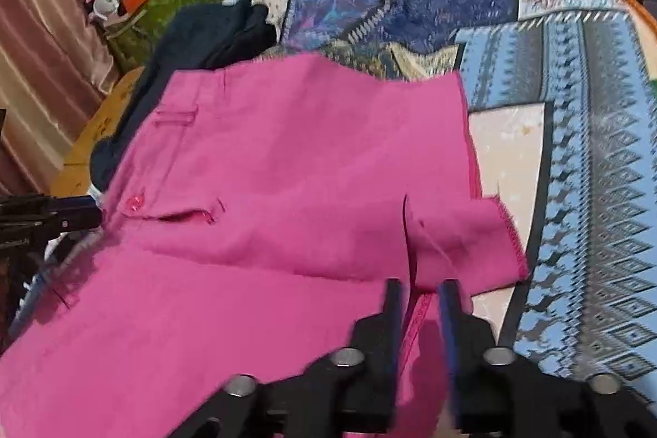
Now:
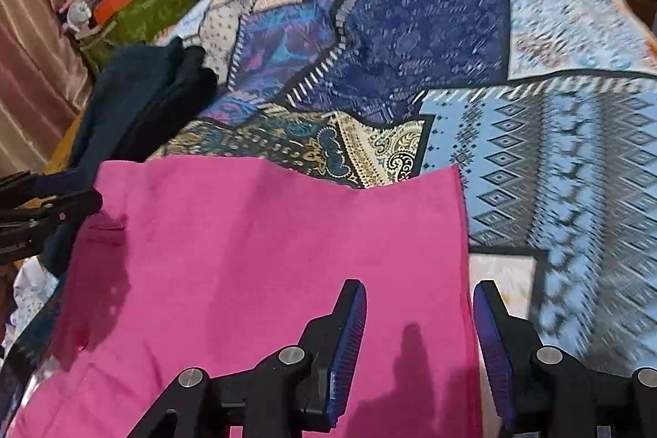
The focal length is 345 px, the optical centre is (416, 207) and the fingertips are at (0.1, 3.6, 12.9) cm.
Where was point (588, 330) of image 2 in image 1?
[588, 138]
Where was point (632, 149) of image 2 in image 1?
[607, 49]
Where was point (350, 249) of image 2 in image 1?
[399, 121]
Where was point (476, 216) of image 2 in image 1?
[500, 92]
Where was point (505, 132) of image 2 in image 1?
[517, 47]
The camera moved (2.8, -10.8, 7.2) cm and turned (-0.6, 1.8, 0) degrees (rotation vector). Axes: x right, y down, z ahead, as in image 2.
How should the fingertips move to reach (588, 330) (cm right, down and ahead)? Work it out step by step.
Match in image 1: (588, 138)
Lens distortion: too large to triangulate
Depth by eye ≈ 14.6 cm
Right of the camera ≈ 8.5 cm
Down from the camera ≈ 6.0 cm
From the fingertips = (right, down, depth) - fingertips = (8.5, 6.0, 14.6) - (0.1, 3.6, 12.9) = (8.4, 2.4, 1.7) cm
Between the fingers? no
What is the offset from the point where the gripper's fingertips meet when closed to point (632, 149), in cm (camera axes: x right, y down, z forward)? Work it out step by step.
Match in image 1: (607, 49)
Lens distortion: too large to triangulate
Depth by eye ≈ 17.9 cm
Right of the camera ≈ 13.3 cm
Down from the camera ≈ -3.5 cm
From the fingertips = (right, down, depth) - fingertips = (13.3, -3.5, 17.9) - (0.1, 3.6, 12.9) = (13.2, -7.1, 5.0) cm
Between the fingers? no
